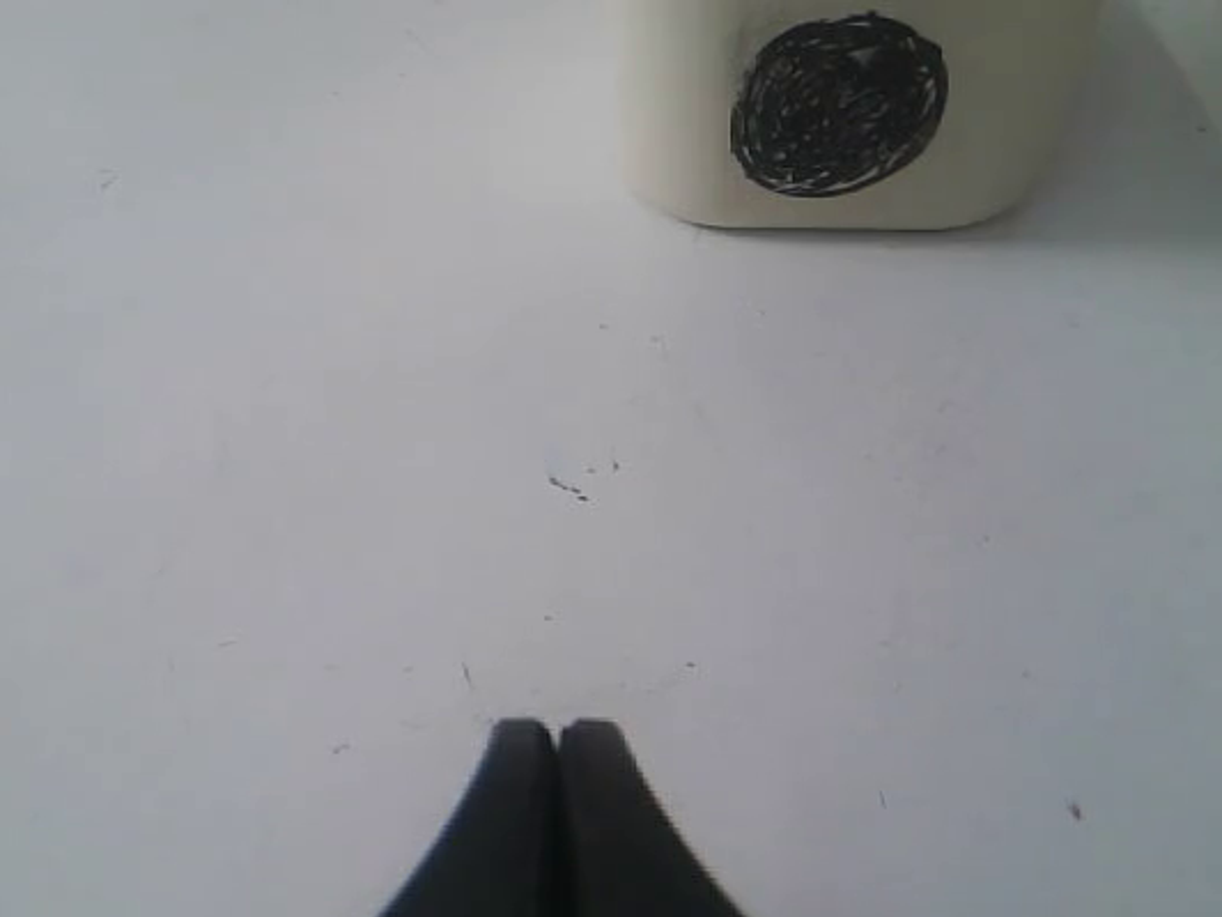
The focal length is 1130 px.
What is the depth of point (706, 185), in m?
0.39
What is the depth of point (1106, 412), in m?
0.34
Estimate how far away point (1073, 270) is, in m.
0.39
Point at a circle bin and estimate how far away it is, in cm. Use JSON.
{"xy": [844, 102], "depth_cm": 36.0}
